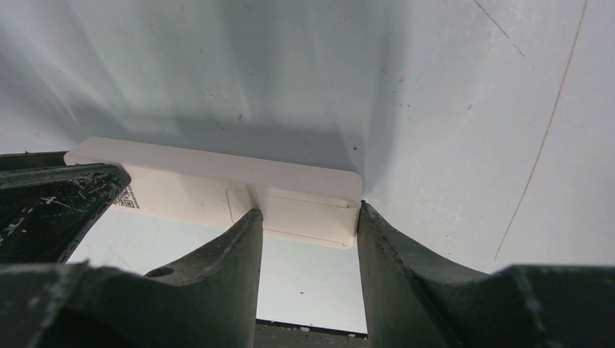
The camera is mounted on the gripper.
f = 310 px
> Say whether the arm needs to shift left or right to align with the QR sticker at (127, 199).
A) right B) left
B) left
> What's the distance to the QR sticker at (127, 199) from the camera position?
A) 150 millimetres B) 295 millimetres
A) 150 millimetres
